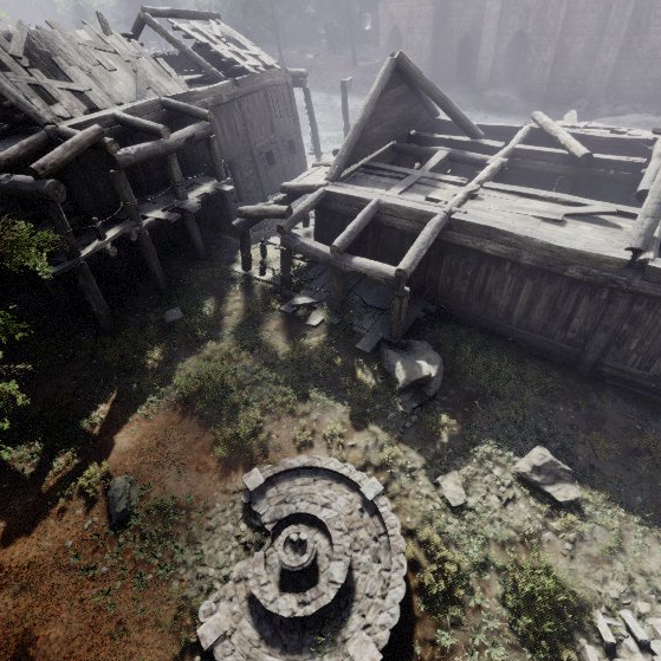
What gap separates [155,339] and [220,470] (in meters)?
5.68

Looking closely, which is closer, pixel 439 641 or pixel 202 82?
pixel 439 641

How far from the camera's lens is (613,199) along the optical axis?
51.7 feet

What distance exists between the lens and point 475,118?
106ft

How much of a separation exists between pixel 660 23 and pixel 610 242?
94.0 feet

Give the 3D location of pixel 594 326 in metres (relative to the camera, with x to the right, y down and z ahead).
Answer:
(6.95, -0.11, 10.03)

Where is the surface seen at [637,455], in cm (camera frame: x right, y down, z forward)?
(730, 296, 917)

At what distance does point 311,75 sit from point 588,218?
43.1 meters

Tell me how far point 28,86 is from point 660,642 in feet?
72.5

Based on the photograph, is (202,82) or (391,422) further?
(202,82)

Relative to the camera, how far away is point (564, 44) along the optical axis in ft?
94.0

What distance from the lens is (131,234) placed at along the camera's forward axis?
12775 millimetres

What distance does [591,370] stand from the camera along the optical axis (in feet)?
35.1

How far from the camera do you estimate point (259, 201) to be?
21.8 m

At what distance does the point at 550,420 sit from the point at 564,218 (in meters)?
5.55

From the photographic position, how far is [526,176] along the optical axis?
1721cm

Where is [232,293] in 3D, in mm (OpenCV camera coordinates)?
(-3738, -1417, 14298)

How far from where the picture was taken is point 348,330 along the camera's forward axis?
481 inches

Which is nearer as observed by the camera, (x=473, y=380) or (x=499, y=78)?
(x=473, y=380)

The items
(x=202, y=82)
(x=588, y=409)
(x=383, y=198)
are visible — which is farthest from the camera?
(x=202, y=82)

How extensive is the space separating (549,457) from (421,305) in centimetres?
577

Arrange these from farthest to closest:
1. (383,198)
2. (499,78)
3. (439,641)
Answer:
(499,78)
(383,198)
(439,641)

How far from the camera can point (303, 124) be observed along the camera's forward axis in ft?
119
